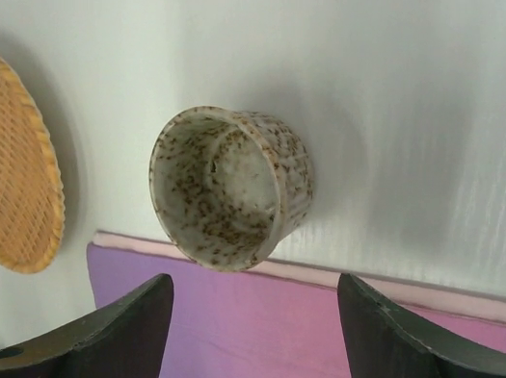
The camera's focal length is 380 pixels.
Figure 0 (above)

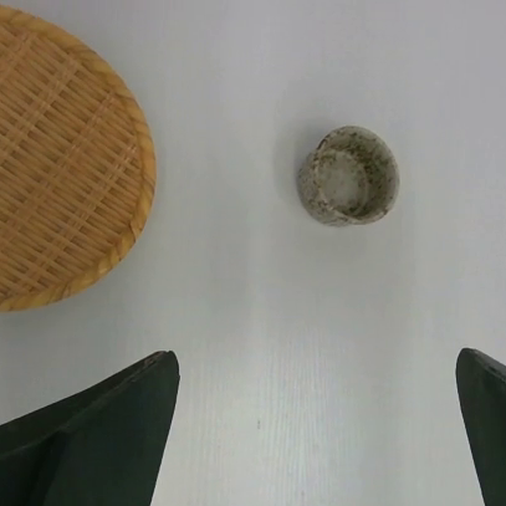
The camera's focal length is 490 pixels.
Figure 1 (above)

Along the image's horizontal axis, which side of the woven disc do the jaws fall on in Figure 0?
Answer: right
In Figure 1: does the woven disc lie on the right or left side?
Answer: left
